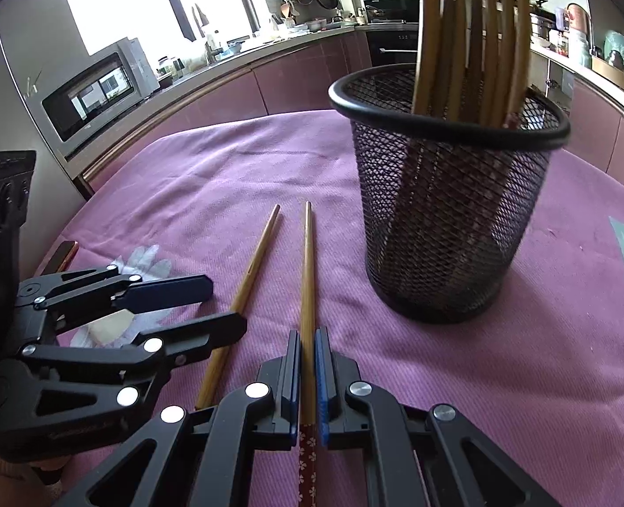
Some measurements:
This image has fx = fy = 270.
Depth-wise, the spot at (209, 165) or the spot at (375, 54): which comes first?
Pretty sure it's the spot at (209, 165).
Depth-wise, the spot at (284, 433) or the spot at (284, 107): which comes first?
Pretty sure it's the spot at (284, 433).
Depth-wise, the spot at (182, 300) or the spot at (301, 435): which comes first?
Pretty sure it's the spot at (301, 435).
